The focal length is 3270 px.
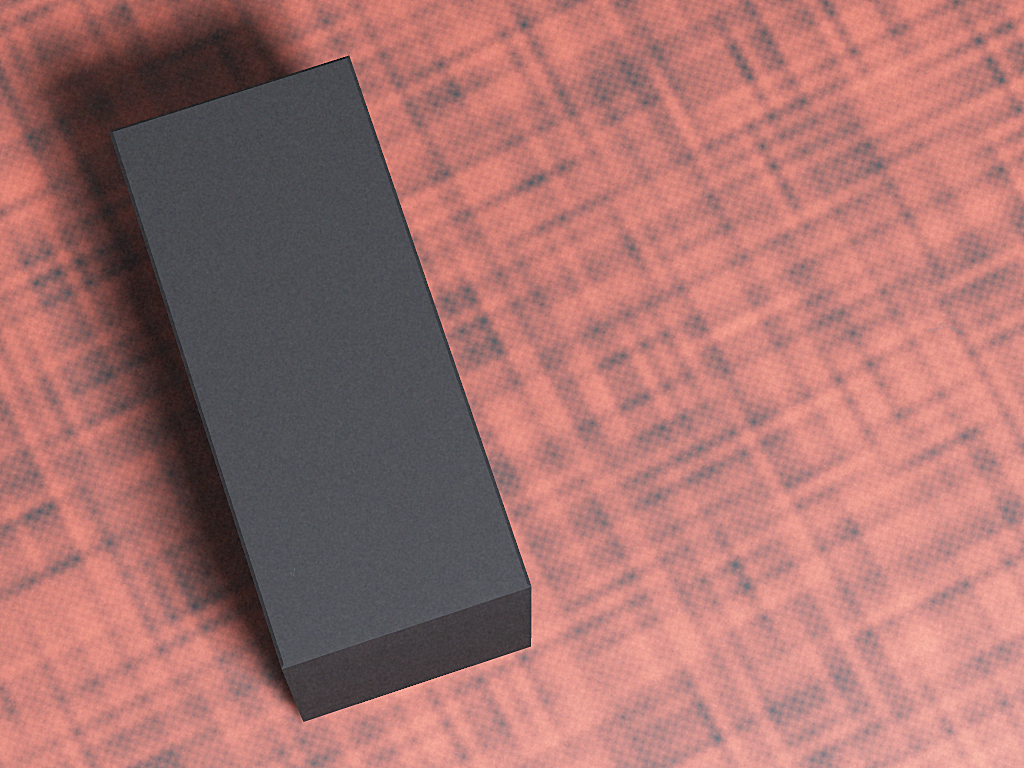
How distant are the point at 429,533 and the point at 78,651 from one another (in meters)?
0.08

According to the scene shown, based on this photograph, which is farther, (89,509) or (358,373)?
(89,509)

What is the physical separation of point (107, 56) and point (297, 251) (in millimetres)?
85

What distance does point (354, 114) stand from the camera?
0.54 meters

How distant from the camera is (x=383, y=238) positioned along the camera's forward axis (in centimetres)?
53.1

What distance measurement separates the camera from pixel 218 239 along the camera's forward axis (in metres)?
0.53

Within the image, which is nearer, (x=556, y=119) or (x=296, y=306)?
(x=296, y=306)

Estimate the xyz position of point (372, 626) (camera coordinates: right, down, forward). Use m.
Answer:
(-0.022, 0.038, 0.515)

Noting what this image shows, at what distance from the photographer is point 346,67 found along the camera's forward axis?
0.54 metres

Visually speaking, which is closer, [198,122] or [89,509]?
[198,122]

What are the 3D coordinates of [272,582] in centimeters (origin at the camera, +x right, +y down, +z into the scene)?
(-3.8, 3.1, 51.7)

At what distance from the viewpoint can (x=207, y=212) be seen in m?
0.53

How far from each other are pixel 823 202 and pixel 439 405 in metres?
0.10

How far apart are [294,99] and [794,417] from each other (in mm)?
108

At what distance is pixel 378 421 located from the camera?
1.717 feet

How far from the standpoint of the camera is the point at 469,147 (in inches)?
23.28

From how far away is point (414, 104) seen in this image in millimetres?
594
